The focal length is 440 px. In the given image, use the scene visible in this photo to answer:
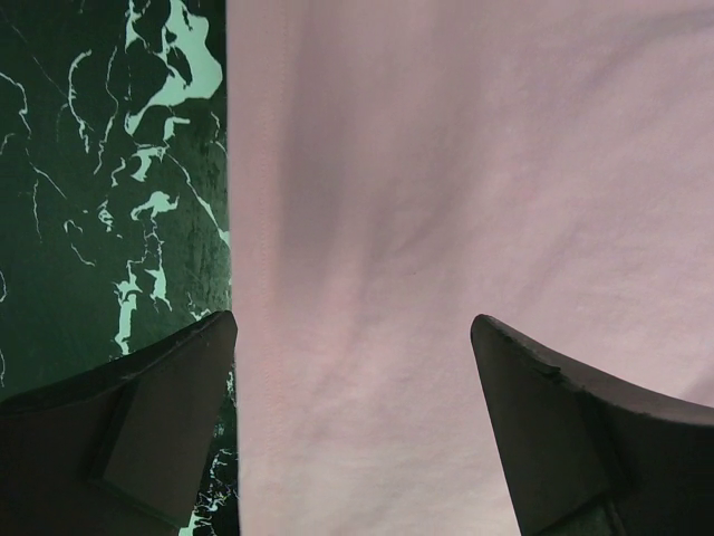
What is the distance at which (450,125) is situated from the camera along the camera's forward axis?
0.18m

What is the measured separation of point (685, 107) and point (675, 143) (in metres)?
0.01

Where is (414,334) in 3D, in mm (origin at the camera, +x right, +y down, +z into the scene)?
(27, 30, 213)

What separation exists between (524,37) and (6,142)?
22.1cm

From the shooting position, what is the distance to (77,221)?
7.70 inches

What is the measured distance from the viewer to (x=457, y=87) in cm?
17.7

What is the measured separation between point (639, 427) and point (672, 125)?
6.75 inches

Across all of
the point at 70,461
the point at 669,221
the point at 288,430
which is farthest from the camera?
the point at 288,430

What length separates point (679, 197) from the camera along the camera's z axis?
7.48 inches

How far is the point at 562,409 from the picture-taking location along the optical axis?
85 millimetres

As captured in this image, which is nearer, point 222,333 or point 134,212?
point 222,333

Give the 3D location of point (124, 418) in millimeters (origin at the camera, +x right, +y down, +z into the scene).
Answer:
(-44, 27, 81)

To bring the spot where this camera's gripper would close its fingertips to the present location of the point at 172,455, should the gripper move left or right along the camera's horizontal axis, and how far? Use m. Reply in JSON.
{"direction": "left", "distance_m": 0.042}

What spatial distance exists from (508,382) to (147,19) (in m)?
0.19

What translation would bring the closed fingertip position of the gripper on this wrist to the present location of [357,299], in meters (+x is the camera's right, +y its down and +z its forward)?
(0.001, -0.006, 0.058)

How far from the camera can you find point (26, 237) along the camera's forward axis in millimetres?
198

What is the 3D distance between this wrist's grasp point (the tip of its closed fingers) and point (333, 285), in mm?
58

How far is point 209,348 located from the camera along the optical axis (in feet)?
0.41

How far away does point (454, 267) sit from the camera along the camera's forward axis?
0.20 metres

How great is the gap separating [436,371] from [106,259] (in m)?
0.17

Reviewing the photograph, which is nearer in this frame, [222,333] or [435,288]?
[222,333]

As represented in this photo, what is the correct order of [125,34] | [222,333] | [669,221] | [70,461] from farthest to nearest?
[669,221] > [125,34] > [222,333] > [70,461]

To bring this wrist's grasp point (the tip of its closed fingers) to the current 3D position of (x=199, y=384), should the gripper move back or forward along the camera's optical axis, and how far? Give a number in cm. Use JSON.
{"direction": "back", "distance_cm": 3.1}

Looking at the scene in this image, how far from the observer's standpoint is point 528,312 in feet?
0.68

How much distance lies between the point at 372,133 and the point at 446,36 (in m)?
0.05

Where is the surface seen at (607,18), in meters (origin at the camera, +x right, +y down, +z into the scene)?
(0.097, -0.099, 0.168)

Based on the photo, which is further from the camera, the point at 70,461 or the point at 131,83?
the point at 131,83
